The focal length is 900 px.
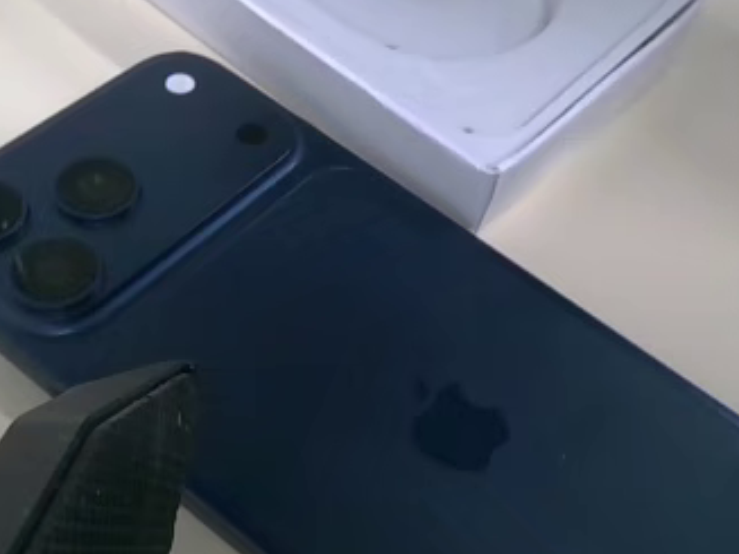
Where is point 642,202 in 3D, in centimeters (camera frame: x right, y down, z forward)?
(6.2, -1.7, 19.7)

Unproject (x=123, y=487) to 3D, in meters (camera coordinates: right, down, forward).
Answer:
(-0.022, 0.019, 0.081)

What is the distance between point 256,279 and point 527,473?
61 mm

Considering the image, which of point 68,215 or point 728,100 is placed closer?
point 68,215

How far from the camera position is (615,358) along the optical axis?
0.549 ft

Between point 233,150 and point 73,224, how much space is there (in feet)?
0.115

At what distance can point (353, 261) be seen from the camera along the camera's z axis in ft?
0.566

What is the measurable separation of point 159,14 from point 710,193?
5.31 inches

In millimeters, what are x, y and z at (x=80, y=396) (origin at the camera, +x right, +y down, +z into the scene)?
(-28, 12, 86)

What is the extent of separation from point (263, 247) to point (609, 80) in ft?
0.301

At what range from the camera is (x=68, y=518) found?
70 millimetres

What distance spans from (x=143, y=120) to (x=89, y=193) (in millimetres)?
22

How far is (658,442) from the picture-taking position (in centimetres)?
15.8

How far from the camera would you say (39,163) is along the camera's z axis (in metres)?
0.174

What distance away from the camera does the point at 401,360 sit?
161mm

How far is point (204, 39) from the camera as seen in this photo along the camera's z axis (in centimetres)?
21.0

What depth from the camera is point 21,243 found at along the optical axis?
0.539 ft

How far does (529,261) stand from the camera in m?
0.184

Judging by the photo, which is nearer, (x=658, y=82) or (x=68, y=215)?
(x=68, y=215)

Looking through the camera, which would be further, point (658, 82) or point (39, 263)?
point (658, 82)

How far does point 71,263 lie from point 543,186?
0.100m
